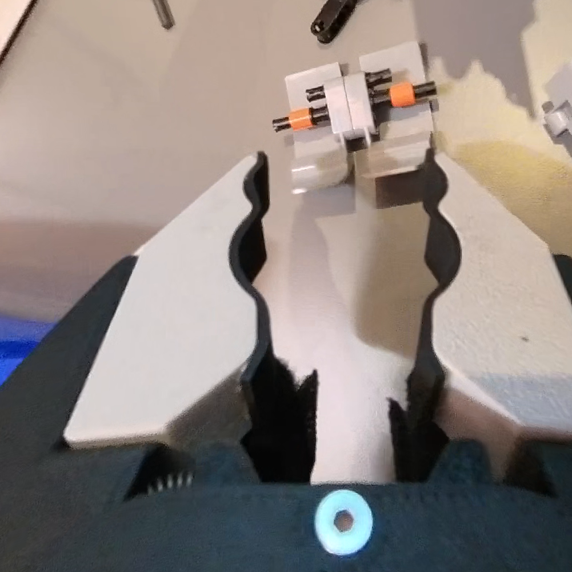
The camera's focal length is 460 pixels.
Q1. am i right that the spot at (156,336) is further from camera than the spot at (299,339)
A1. No.

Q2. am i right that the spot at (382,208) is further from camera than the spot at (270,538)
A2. Yes.

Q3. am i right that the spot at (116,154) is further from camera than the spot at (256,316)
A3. Yes.

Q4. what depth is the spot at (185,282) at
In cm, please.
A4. About 9.0 centimetres.

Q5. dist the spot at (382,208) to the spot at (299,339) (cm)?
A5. About 5.9 centimetres.

